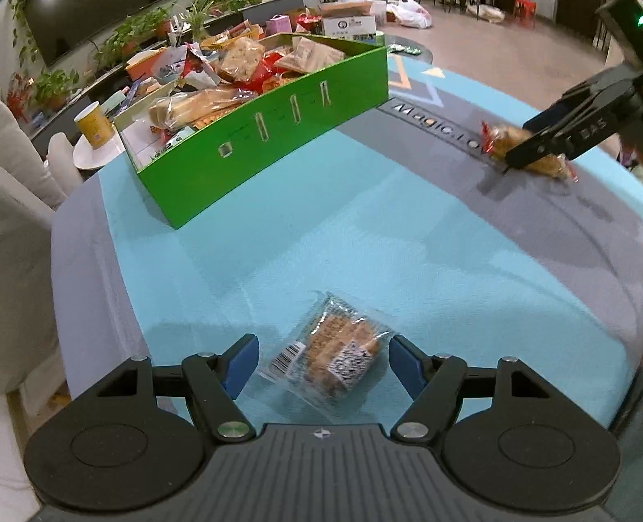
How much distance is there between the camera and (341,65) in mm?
253

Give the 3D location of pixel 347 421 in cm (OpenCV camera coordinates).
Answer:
(1.4, 8.7, 14.9)

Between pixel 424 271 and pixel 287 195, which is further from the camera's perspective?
pixel 287 195

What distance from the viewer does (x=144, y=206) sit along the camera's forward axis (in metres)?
0.284

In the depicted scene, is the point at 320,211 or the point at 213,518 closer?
the point at 213,518

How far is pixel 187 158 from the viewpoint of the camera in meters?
0.218

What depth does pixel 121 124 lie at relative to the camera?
1.016ft

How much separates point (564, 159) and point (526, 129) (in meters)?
0.050

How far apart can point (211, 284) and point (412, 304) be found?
14.1 cm

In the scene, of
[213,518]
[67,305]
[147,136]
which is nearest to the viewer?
[213,518]

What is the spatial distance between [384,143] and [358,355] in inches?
8.39

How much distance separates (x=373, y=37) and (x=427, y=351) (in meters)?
0.834

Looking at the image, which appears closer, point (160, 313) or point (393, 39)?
point (160, 313)

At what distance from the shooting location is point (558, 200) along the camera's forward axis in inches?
8.27

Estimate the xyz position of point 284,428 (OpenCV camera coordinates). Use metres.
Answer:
(-0.008, 0.037, 0.060)

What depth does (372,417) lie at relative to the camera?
0.148 metres

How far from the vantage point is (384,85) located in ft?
1.006

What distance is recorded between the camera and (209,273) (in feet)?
0.721

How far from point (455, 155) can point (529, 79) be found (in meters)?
2.163

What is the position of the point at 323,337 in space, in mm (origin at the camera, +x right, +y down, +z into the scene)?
(1, 37, 144)

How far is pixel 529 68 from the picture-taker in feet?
5.243

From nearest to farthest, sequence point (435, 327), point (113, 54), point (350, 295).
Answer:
point (435, 327)
point (350, 295)
point (113, 54)

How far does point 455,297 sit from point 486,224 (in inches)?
2.79
